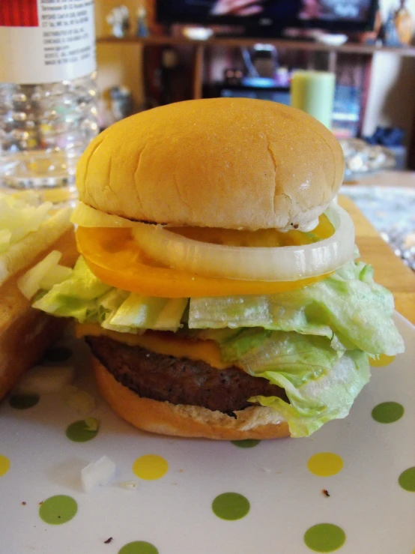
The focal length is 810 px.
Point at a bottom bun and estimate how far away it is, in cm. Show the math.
Location: (187, 415)
Edge pixels: (103, 397), (289, 435)
Size in the image = sqrt((289 - 103)^2 + (435 - 397)^2) = 190 px
Real size ≈ 7.5 cm
Distance from the camera = focal length * real size / size in the image = 810 * 7.5 / 190 = 32.0 cm
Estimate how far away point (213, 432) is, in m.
0.321
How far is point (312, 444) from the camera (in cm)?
32.4
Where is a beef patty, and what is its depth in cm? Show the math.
Location: (180, 378)
Edge pixels: (94, 355), (286, 400)
Size in the image = sqrt((286 - 94)^2 + (400 - 355)^2) = 197 px
Real size ≈ 7.6 cm
Distance from the camera = focal length * real size / size in the image = 810 * 7.6 / 197 = 31.2 cm
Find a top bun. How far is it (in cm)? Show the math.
Location: (213, 166)
Edge pixels: (79, 168), (341, 163)
Size in the image = sqrt((341 - 79)^2 + (168 - 163)^2) = 262 px
Real size ≈ 9.8 cm
Distance from the camera = focal length * real size / size in the image = 810 * 9.8 / 262 = 30.3 cm
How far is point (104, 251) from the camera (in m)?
0.323
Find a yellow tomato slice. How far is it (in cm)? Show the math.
Location: (159, 278)
Edge pixels: (81, 253), (326, 276)
Size in the image = sqrt((326 - 81)^2 + (276 - 253)^2) = 246 px
Real size ≈ 9.3 cm
Distance from the camera = focal length * real size / size in the image = 810 * 9.3 / 246 = 30.6 cm
